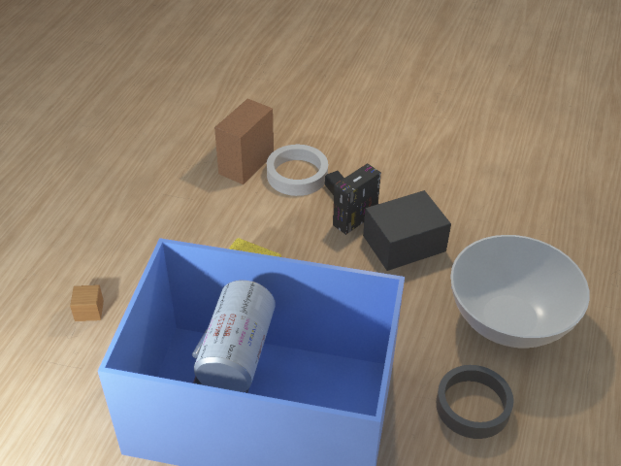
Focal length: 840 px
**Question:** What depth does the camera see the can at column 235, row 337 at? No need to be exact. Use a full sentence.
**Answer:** The can at column 235, row 337 lies at roughly 36 inches from the camera.

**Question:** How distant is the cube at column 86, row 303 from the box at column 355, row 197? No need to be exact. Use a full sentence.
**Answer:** From the box at column 355, row 197 to the cube at column 86, row 303 it is 16 inches.

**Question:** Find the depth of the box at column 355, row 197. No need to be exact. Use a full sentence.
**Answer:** The depth of the box at column 355, row 197 is 48 inches.

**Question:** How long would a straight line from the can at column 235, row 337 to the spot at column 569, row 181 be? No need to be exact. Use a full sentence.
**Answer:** A string stretched from the can at column 235, row 337 to the spot at column 569, row 181 would measure 27 inches.

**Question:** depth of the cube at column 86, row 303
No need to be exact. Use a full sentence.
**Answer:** The estimated depth of the cube at column 86, row 303 from the camera is 44 inches.

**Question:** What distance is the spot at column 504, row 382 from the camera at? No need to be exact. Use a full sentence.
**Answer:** The range from the camera to the spot at column 504, row 382 is 41 inches.

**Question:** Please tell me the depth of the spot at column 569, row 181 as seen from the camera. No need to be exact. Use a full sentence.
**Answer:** The spot at column 569, row 181 sits 53 inches from the camera.

